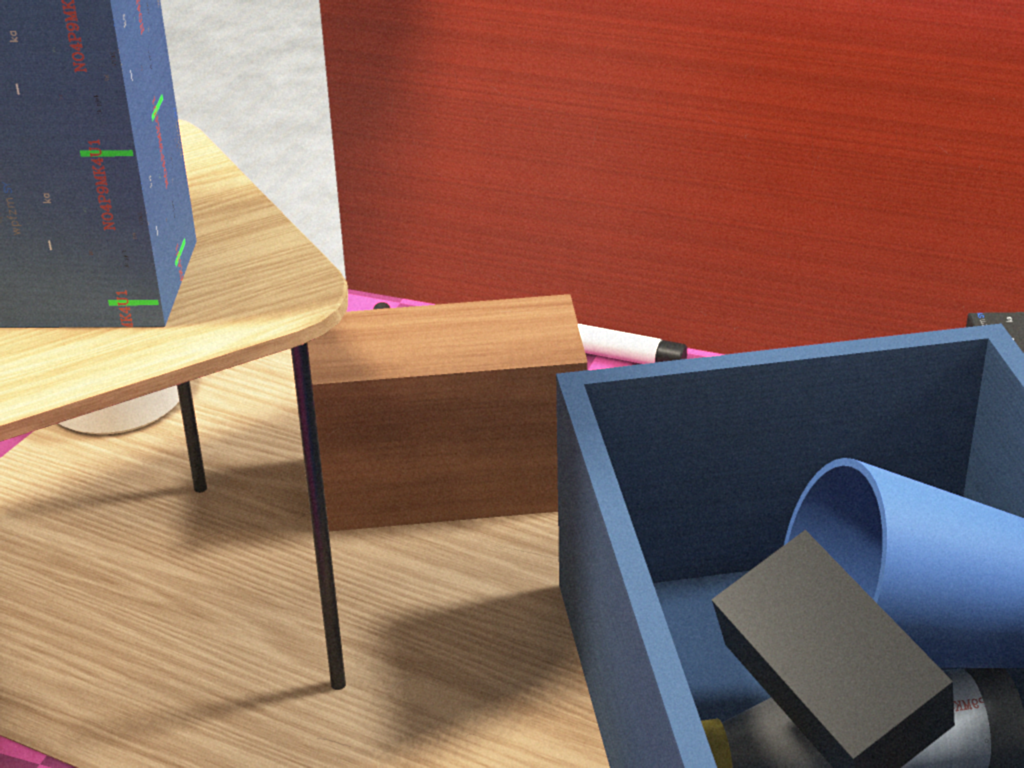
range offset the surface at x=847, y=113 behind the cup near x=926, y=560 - 52.1 cm.
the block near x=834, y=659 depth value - 58.3 cm.
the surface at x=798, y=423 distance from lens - 75.3 cm.
